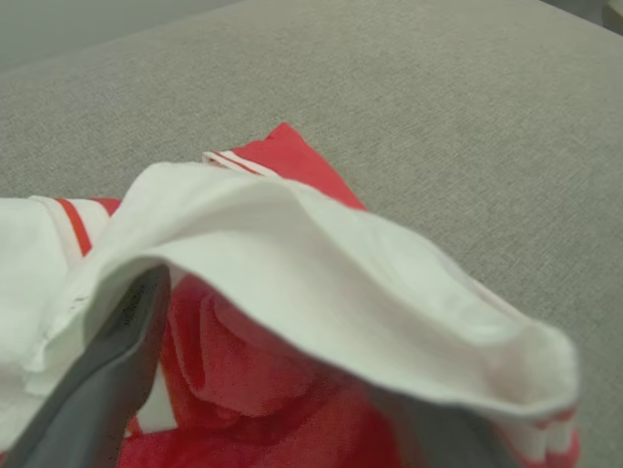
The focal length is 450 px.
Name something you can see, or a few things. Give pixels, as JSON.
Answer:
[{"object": "white sleeve", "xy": [294, 298]}]

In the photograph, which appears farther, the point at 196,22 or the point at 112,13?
the point at 112,13

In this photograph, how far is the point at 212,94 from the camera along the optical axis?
29.7cm

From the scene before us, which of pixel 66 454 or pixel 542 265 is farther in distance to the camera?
pixel 542 265

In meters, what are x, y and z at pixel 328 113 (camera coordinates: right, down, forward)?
(0.010, -0.080, 0.304)

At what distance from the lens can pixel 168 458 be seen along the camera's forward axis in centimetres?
13.6

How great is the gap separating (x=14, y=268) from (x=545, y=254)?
9.97 inches

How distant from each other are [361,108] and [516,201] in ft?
0.37

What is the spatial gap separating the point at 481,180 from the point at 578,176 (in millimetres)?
73

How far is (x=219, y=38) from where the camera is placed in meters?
0.36

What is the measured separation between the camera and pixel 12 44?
1.583 feet

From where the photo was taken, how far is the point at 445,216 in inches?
10.20

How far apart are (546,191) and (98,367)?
0.947 ft

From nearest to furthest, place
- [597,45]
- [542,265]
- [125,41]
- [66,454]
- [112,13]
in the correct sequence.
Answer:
[66,454]
[542,265]
[125,41]
[597,45]
[112,13]

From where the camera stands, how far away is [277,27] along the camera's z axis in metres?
0.39

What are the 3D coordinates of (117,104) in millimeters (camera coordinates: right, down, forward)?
(-125, -84, 273)

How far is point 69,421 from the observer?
0.199 ft

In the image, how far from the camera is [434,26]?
436 millimetres
